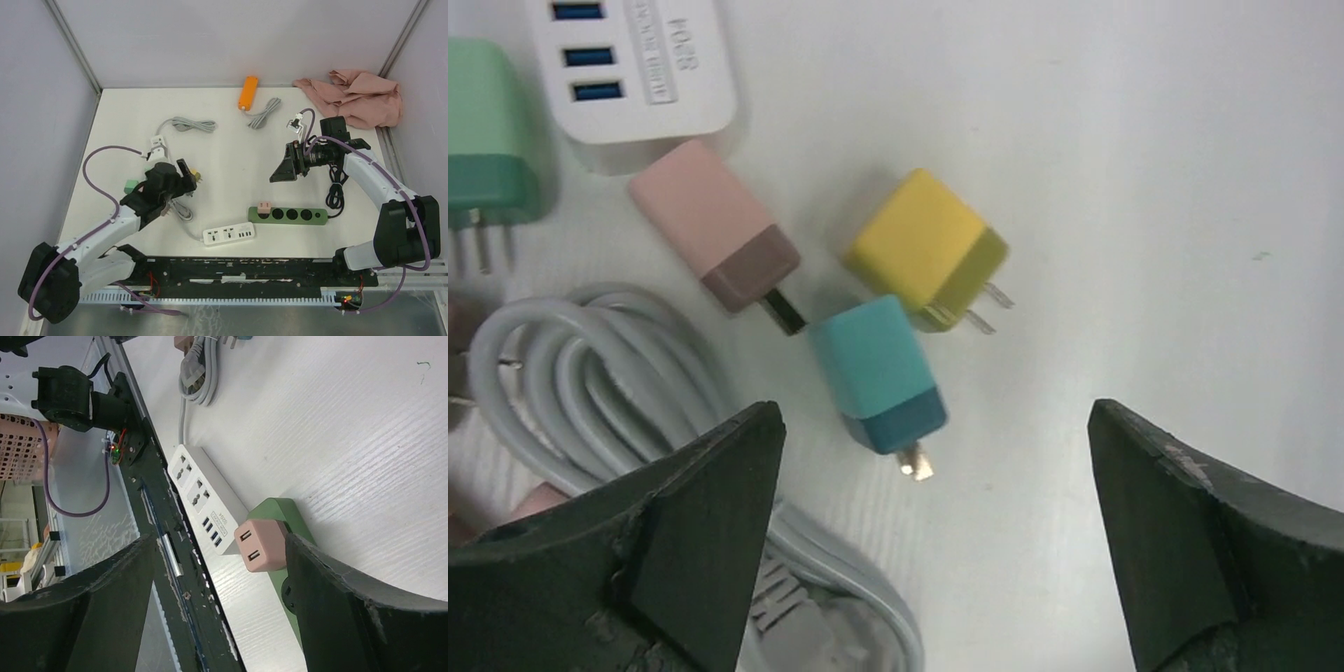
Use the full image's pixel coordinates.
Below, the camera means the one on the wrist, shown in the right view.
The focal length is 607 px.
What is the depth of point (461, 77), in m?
0.157
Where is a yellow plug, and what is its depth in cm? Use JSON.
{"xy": [925, 248], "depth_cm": 20.4}
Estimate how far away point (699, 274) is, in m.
0.166
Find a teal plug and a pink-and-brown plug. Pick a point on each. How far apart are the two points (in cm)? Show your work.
Teal plug: at (880, 372), depth ≈ 18.5 cm
Pink-and-brown plug: at (716, 224), depth ≈ 16.7 cm
Difference in the image plane ≈ 6.0 cm
Depth difference = 18.5 - 16.7 = 1.8 cm
Straight-line distance = sqrt(difference in the image plane^2 + depth difference^2) = sqrt(6.0^2 + 1.8^2) = 6.3 cm
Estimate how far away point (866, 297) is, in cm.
22.3
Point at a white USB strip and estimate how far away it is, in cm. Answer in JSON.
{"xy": [635, 71], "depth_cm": 16.9}
